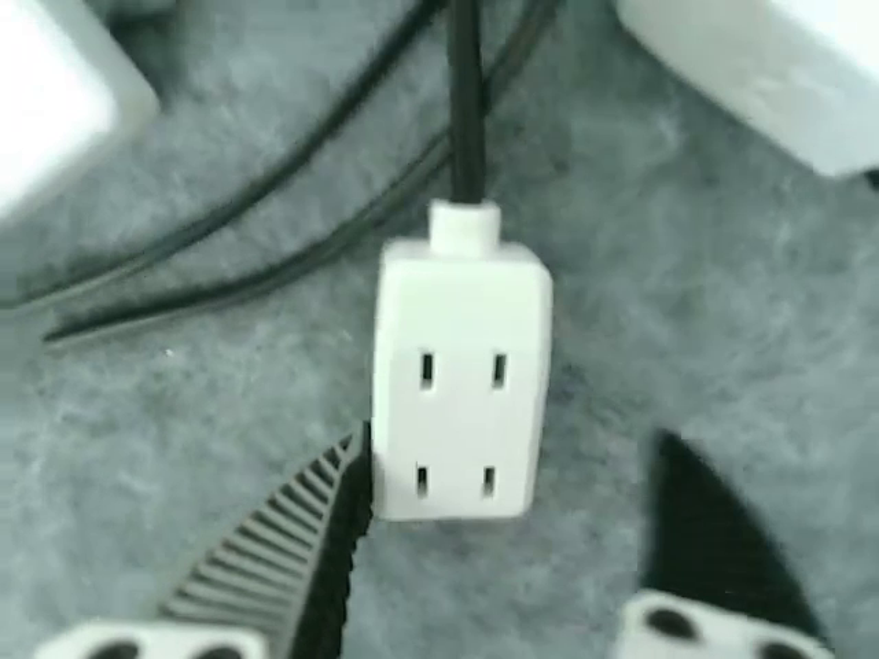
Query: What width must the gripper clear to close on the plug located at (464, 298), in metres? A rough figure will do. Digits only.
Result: 0.03
